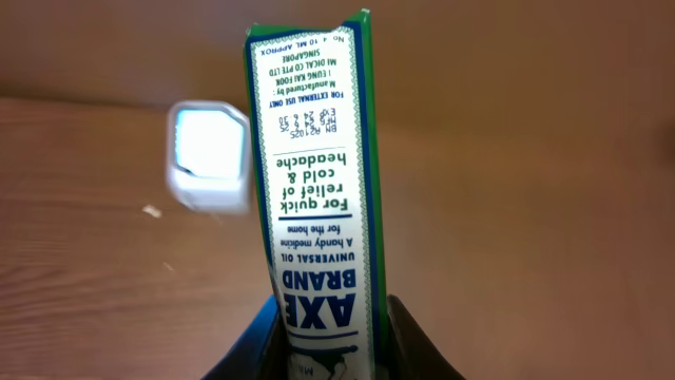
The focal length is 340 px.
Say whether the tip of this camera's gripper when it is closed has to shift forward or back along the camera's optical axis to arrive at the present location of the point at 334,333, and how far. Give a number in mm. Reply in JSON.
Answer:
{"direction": "back", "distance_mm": 27}

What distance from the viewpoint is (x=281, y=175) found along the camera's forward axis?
0.07 m

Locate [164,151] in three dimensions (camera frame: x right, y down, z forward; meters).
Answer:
(-0.252, -0.055, 0.503)

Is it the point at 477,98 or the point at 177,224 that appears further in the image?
the point at 477,98

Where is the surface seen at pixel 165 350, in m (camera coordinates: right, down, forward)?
(-0.203, 0.194, 0.406)

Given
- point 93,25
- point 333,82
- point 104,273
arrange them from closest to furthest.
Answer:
point 333,82 → point 93,25 → point 104,273

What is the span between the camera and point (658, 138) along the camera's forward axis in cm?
56.1

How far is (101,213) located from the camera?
46.3 cm

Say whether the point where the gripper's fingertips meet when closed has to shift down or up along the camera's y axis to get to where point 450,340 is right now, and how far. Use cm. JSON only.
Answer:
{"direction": "down", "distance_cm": 15.6}

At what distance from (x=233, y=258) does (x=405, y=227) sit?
23.7 centimetres

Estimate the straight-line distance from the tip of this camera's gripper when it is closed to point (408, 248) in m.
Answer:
0.39

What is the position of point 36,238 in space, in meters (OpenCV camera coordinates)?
(-0.393, 0.065, 0.446)

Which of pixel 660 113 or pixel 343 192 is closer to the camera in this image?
pixel 343 192

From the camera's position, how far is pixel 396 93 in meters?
0.50

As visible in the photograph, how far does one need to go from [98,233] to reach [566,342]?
62.8 cm

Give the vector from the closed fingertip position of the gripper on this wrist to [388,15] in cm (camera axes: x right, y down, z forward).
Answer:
(6.1, -22.9, 28.7)

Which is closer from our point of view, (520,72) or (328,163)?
(328,163)

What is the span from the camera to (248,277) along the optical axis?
0.44 m

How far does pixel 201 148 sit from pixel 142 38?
0.15m

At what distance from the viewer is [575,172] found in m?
0.53

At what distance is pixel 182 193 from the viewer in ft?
1.47

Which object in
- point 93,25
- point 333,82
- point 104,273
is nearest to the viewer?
point 333,82

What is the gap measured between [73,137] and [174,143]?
0.669 ft

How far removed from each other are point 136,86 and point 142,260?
0.25 m

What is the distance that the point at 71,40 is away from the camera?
42.2cm

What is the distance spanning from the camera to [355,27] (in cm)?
6.5

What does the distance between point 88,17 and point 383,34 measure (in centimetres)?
34.4
